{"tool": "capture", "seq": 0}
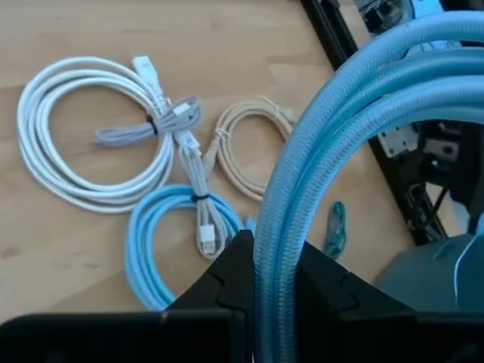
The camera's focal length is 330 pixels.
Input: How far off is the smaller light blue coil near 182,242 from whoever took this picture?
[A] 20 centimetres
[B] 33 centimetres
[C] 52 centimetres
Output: [B] 33 centimetres
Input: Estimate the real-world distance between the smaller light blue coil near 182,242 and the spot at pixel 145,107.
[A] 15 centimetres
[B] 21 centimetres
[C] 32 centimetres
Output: [A] 15 centimetres
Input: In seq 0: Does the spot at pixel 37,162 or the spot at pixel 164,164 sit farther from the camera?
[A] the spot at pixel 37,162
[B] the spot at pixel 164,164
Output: [B] the spot at pixel 164,164
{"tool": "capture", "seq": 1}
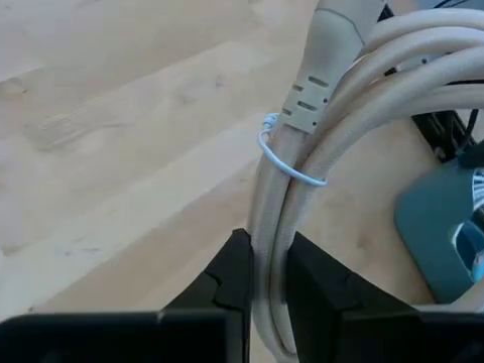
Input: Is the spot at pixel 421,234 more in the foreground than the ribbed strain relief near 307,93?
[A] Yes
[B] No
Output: [B] No
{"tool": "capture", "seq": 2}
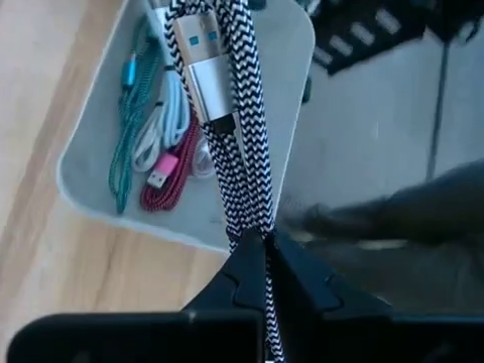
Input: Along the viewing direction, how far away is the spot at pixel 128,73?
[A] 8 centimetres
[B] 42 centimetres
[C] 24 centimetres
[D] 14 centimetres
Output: [C] 24 centimetres
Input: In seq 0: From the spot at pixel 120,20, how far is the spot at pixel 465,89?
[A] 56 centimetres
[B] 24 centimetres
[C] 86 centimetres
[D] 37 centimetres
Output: [D] 37 centimetres
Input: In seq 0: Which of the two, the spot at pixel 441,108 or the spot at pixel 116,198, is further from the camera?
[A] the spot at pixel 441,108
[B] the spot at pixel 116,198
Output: [B] the spot at pixel 116,198
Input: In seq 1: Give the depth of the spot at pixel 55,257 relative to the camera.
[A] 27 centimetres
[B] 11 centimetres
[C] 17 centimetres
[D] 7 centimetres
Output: [A] 27 centimetres
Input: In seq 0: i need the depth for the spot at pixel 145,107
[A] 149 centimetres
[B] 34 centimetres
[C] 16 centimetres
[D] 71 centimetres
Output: [B] 34 centimetres
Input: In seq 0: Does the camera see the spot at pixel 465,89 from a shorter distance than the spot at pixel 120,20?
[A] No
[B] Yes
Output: [B] Yes
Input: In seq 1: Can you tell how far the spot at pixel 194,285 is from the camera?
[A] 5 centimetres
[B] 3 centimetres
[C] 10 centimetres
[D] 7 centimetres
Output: [D] 7 centimetres
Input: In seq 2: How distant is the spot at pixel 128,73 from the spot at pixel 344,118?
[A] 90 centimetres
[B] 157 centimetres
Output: [B] 157 centimetres
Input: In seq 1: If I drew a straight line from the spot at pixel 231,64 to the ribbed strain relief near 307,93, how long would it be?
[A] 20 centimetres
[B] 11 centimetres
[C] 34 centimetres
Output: [C] 34 centimetres
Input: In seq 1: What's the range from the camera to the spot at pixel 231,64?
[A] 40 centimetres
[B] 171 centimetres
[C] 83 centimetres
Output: [A] 40 centimetres
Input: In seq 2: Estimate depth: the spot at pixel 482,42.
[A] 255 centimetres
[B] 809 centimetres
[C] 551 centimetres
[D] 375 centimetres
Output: [A] 255 centimetres
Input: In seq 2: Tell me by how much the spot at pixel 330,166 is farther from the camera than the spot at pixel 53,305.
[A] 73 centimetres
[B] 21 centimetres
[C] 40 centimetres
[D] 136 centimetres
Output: [D] 136 centimetres
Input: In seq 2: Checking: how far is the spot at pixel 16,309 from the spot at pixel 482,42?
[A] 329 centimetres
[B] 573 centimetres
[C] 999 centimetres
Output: [A] 329 centimetres
